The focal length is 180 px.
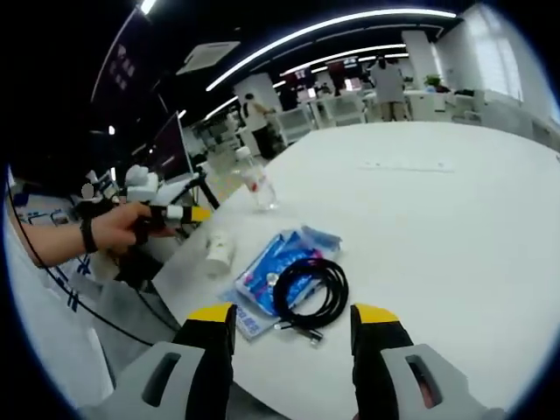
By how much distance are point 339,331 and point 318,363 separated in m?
0.05

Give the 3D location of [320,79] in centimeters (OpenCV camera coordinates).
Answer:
(63.7, -275.2, 286.7)

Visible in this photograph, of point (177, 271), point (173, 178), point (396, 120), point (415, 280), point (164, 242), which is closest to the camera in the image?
point (415, 280)

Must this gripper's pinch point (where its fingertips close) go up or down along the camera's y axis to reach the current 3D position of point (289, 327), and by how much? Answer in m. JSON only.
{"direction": "down", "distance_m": 0.086}

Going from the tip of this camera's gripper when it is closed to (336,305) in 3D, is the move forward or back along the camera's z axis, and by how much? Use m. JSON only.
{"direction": "forward", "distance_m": 0.093}

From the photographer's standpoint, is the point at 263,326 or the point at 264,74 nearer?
the point at 263,326

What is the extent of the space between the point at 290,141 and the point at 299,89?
1355 millimetres

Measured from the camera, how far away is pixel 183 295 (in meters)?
0.35

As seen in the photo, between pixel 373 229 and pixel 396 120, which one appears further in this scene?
pixel 396 120

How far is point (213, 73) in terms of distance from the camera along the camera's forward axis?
3.29m

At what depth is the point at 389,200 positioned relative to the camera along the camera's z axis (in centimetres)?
35.5

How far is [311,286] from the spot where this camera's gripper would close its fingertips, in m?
0.14

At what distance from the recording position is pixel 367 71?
2284 millimetres

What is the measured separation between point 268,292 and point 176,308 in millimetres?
243

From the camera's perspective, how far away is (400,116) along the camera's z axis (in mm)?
2168

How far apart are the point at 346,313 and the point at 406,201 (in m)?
0.26

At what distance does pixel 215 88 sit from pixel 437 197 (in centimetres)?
542.2

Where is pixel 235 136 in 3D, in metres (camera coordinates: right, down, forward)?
(-1.289, -2.000, 4.112)

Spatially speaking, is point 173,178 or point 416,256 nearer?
point 416,256

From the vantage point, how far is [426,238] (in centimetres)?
24.7

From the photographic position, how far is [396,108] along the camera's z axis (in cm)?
209.3

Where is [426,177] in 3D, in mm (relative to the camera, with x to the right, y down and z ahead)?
(347, -104, 364)

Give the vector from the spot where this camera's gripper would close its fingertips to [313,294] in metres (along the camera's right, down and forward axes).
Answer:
(0.026, 0.058, 0.130)

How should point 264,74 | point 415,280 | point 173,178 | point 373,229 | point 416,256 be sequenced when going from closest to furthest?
point 415,280 < point 416,256 < point 373,229 < point 173,178 < point 264,74

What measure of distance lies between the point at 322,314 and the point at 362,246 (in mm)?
139

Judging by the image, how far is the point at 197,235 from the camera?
54.8 cm

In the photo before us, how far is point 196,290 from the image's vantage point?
0.35 meters
